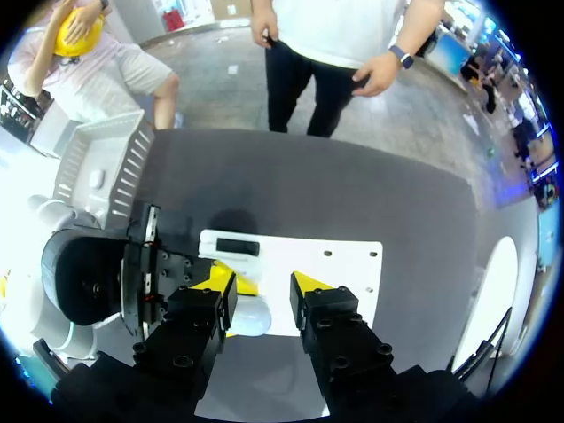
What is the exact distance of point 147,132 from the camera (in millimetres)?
281

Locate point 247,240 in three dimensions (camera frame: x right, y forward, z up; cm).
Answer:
(-4.8, 26.0, -4.1)

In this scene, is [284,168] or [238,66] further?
[238,66]

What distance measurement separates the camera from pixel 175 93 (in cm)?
67.4

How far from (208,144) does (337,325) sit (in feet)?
1.11

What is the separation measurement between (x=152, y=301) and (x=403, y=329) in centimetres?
39.7

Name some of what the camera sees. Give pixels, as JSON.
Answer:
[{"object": "grey perforated box", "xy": [104, 167]}, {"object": "case", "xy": [250, 317]}]

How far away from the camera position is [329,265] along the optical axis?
270 mm

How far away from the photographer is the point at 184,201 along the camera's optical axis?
288 millimetres

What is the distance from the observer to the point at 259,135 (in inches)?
12.50

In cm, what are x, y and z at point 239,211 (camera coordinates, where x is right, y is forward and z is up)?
(-6.6, 28.9, 0.0)

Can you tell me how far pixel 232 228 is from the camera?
0.28 metres

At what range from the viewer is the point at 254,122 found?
3.825ft

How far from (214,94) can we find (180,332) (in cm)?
159.7

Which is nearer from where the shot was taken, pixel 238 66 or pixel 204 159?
pixel 204 159

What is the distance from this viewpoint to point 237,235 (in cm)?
27.8

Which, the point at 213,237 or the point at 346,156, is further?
the point at 346,156

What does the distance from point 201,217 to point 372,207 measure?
28.4cm
